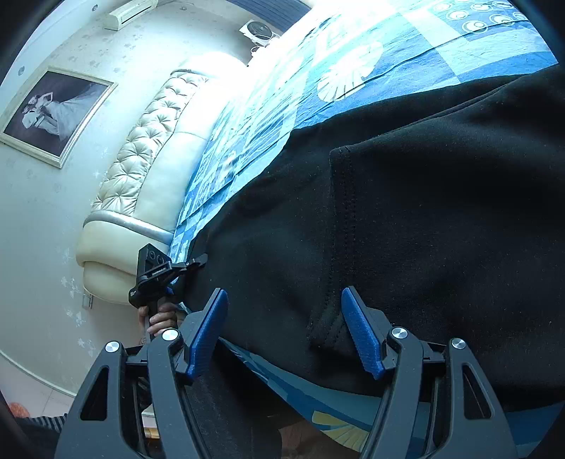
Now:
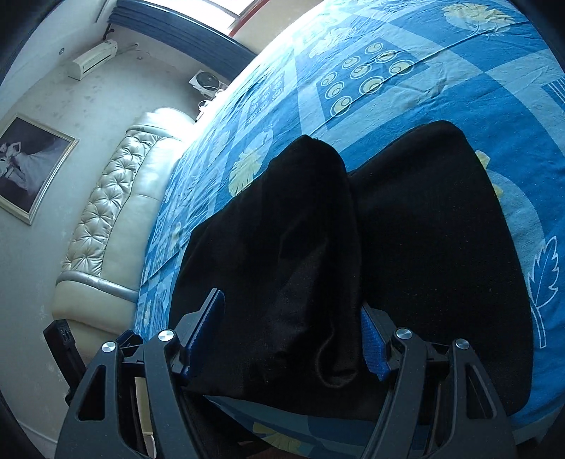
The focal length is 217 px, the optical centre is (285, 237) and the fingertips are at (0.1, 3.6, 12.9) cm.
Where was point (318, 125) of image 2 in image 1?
[452, 37]
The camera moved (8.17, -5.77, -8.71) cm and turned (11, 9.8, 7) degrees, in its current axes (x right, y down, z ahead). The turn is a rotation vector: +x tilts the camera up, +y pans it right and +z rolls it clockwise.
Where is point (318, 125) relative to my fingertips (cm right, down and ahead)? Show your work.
Match in image 1: (452, 37)
Lens distortion: too large to triangulate
Estimated depth ≈ 23.9 cm
Right of the camera ≈ 4.0 cm
Down from the camera ≈ -13.6 cm
From the fingertips = (right, down, depth) - fingertips = (4.0, -13.6, 23.9) - (0.1, 3.6, 12.9) = (3.9, -17.2, 11.0) cm
Is that point where the fingertips would close? no
